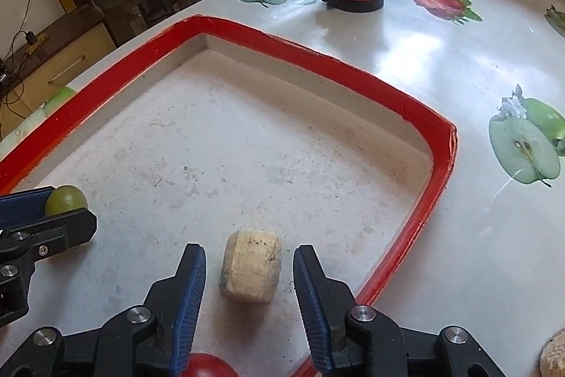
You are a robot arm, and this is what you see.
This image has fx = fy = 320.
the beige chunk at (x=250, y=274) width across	2 centimetres
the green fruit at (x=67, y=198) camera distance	15 centimetres
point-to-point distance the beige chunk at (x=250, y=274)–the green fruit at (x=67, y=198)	11 centimetres
